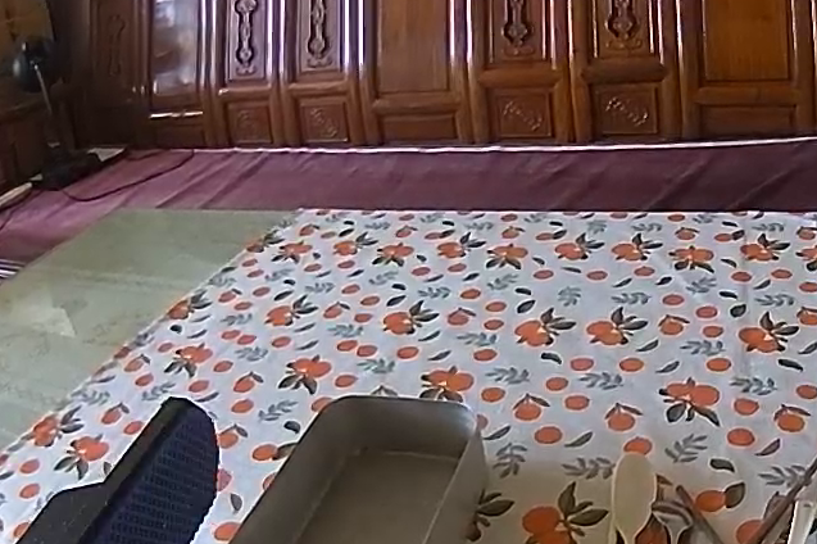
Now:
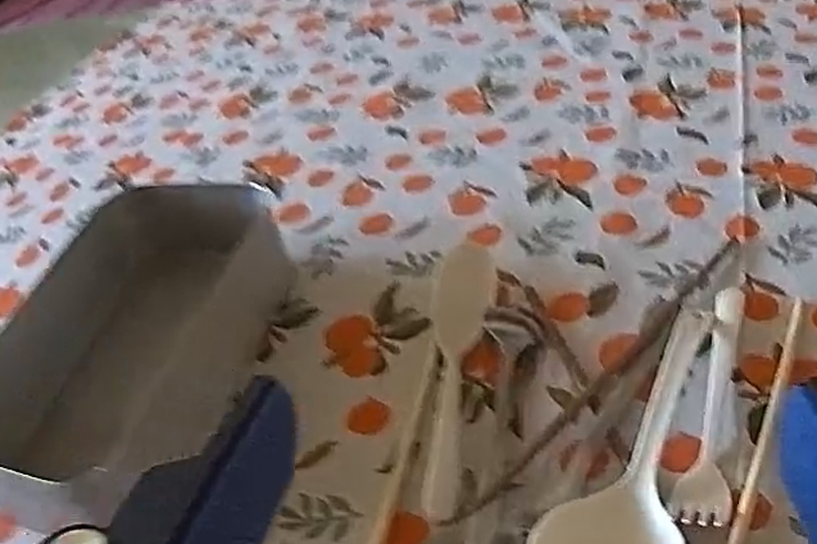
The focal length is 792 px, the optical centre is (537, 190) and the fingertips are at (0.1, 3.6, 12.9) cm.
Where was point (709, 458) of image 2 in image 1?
out of view
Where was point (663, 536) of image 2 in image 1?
out of view
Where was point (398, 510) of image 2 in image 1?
out of view
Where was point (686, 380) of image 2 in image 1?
out of view
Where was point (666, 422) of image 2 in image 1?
out of view
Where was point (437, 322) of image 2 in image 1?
[615, 514]
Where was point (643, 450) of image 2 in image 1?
out of view
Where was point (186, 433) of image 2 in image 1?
out of view
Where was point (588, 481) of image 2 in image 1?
out of view
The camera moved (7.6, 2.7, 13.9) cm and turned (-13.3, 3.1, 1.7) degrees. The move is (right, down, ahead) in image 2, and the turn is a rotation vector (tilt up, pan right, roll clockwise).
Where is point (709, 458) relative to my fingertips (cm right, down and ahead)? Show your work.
Same point in image 1: out of view, so can't triangulate
Depth ≈ 30.8 cm
Right of the camera ≈ 7.1 cm
Down from the camera ≈ 11.1 cm
From the fingertips = (right, down, depth) − fingertips = (7.1, 11.1, 30.8) − (0.1, 3.6, 12.9) = (7.0, 7.5, 17.9) cm
Would the fingertips close on that exact spot? no
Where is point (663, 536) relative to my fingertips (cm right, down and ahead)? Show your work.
Same point in image 1: out of view, so can't triangulate
Depth ≈ 27.2 cm
Right of the camera ≈ 4.7 cm
Down from the camera ≈ 12.9 cm
From the fingertips = (right, down, depth) − fingertips = (4.7, 12.9, 27.2) − (0.1, 3.6, 12.9) = (4.6, 9.3, 14.3) cm
Would the fingertips close on that exact spot? no
